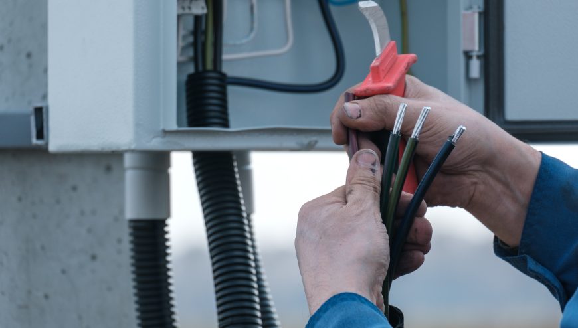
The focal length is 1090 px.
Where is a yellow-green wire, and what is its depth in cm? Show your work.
Position in the image: (400, 182)
Opposite edges: (389, 236), (412, 138)
Size in pixels = √((412 - 389)² + (236 - 138)²) = 101 px
True size ≈ 7.4 cm
Depth = focal length × true size / size in pixels = 1090 × 7.4 / 101 = 79.9 cm
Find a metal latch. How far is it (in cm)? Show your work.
Position in the image: (472, 40)
Opposite edges: (471, 7), (474, 78)
Size in pixels = √((474 - 471)² + (78 - 7)²) = 71 px
True size ≈ 6.8 cm
Depth = focal length × true size / size in pixels = 1090 × 6.8 / 71 = 104.4 cm
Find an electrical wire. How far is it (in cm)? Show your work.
Position in the image: (418, 200)
Opposite edges: (386, 279), (460, 125)
Size in pixels = √((460 - 386)² + (279 - 125)²) = 171 px
True size ≈ 12.7 cm
Depth = focal length × true size / size in pixels = 1090 × 12.7 / 171 = 81.0 cm
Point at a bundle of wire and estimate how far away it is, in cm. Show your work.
Position in the image: (398, 186)
Opposite edges: (386, 316), (424, 107)
Size in pixels = √((424 - 386)² + (316 - 107)²) = 212 px
True size ≈ 15.8 cm
Depth = focal length × true size / size in pixels = 1090 × 15.8 / 212 = 81.2 cm
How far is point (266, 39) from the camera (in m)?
1.194
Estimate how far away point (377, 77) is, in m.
0.859
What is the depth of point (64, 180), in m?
1.224
